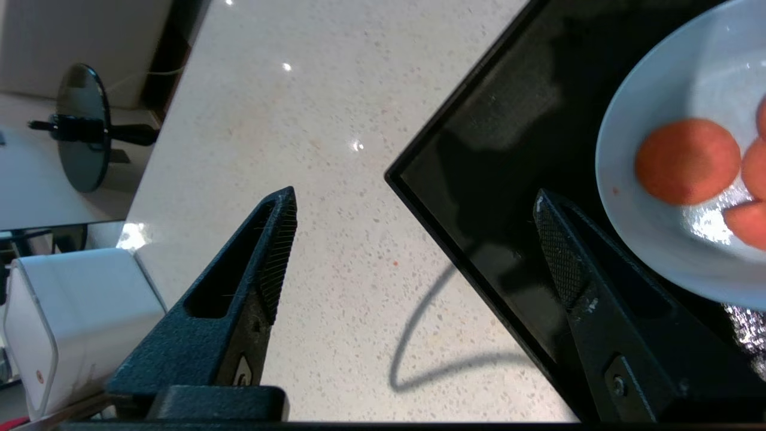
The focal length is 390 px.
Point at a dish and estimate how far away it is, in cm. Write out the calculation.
Position in the image: (628, 227)
Edges: (680, 27), (680, 286)
Span in pixels = 286 - 27 = 259 px
Physical span ≈ 10.9 cm
Distance = focal length · physical span / span in pixels = 390 · 10.9 / 259 = 16.4 cm
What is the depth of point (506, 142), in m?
0.25
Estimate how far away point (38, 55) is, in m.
1.53
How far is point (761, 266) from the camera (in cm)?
16.5
